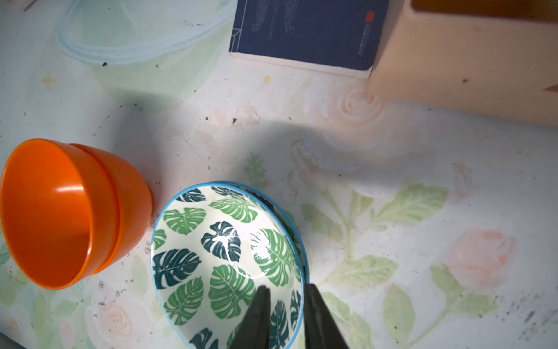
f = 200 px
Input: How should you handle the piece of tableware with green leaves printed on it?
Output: Grip the rim gently and keep it level
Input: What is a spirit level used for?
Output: It is used to check whether a surface is perfectly horizontal or vertical.
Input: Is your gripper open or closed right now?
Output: It is partly open, with a narrow gap between the fingers.
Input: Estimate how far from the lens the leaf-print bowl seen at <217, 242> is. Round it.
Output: Depth: 19 cm.
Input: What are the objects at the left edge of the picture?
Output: Nested orange cups
